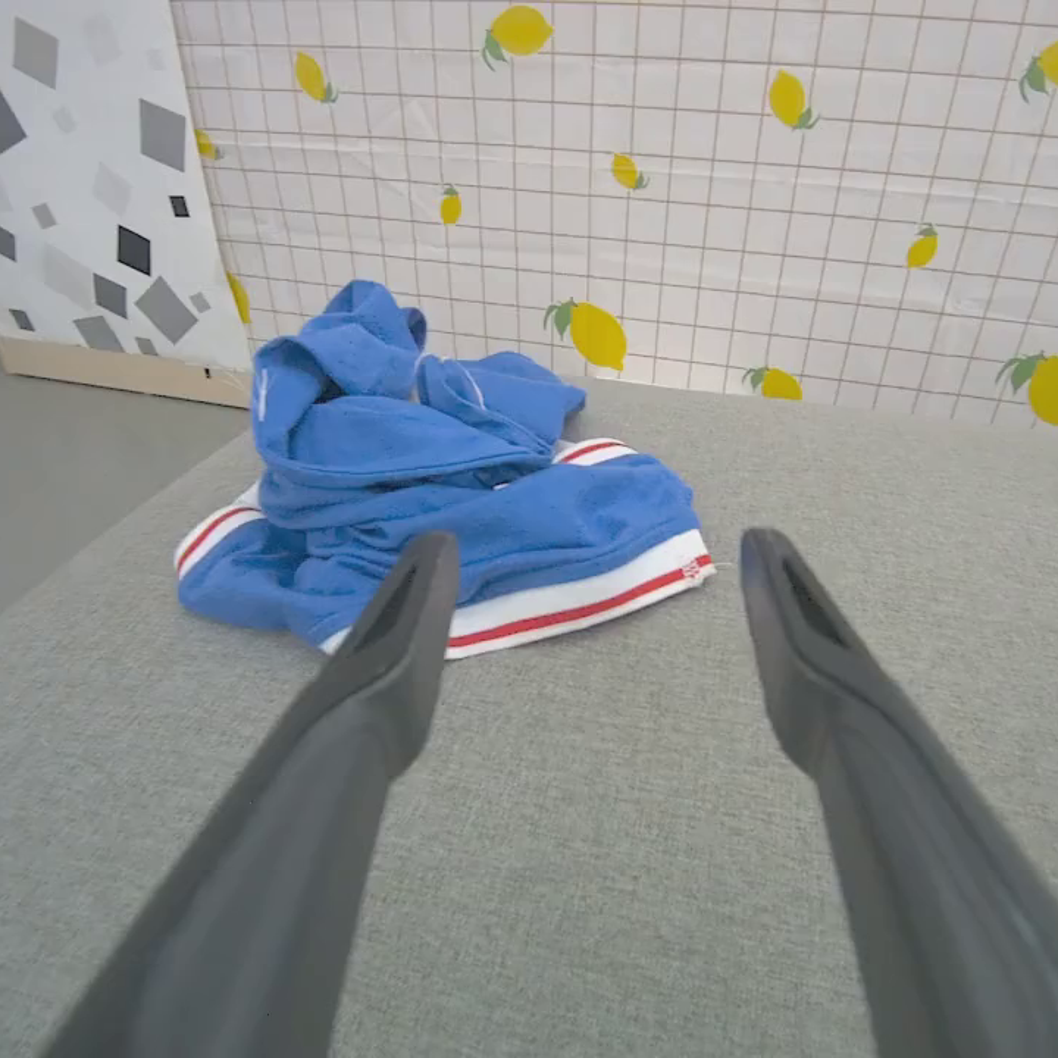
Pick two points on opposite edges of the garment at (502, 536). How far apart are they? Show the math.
True size ≈ 15.6 cm
Edges: (254, 434), (656, 600)
Size in the image = √((656 - 254)² + (600 - 434)²) = 435 px
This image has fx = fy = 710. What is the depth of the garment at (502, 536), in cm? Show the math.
Distance from the camera = focal length × true size / size in the image = 710 × 15.6 / 435 = 25.5 cm
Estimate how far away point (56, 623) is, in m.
0.28
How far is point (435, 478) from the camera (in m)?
0.25
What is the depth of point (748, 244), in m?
0.85
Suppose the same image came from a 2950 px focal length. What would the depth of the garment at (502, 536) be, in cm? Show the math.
Distance from the camera = focal length × true size / size in the image = 2950 × 15.6 / 435 = 105.8 cm
